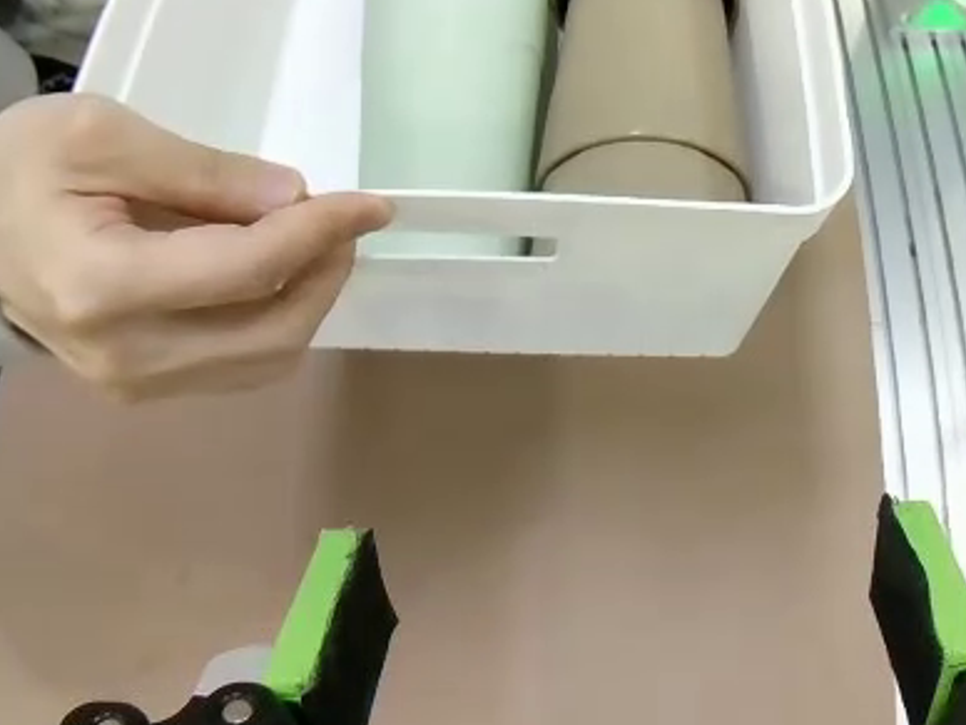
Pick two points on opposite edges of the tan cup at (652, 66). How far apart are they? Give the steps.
Physical span ≈ 6.5 cm
Edges: (558, 64), (730, 68)
Span in the image = √((730 - 558)² + (68 - 64)²) = 172 px
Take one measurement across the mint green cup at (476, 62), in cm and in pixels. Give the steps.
Physical span ≈ 7.1 cm
Edges: (364, 59), (541, 65)
Span in the image = √((541 - 364)² + (65 - 59)²) = 177 px
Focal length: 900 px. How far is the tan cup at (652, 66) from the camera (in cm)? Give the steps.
Distance from the camera = focal length × physical span / span in the image = 900 × 6.5 / 172 = 34.0 cm
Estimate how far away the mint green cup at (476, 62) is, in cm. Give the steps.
Distance from the camera = focal length × physical span / span in the image = 900 × 7.1 / 177 = 36.1 cm
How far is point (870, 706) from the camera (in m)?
0.422
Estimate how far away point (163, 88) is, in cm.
32.2
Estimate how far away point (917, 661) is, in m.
0.102
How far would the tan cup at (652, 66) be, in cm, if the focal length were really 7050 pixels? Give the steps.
Distance from the camera = focal length × physical span / span in the image = 7050 × 6.5 / 172 = 266.4 cm
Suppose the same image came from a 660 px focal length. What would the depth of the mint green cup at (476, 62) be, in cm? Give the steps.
Distance from the camera = focal length × physical span / span in the image = 660 × 7.1 / 177 = 26.5 cm
